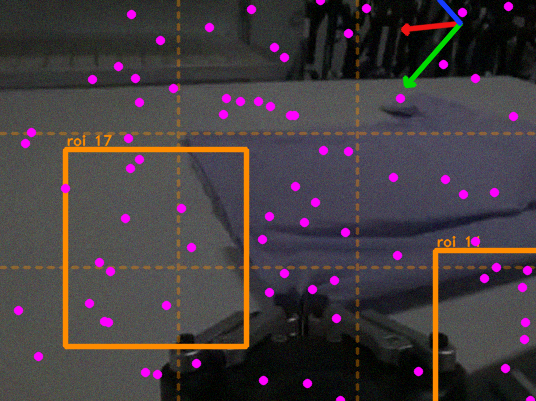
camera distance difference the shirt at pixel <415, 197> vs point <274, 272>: 5.0 inches
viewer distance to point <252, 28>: 53.7 inches
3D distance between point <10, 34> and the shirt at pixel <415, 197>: 49.8 inches
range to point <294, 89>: 27.3 inches
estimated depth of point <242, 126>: 20.9 inches
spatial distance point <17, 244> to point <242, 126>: 12.3 inches
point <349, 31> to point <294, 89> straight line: 23.4 inches
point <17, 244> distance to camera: 11.7 inches
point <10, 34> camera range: 44.6 inches
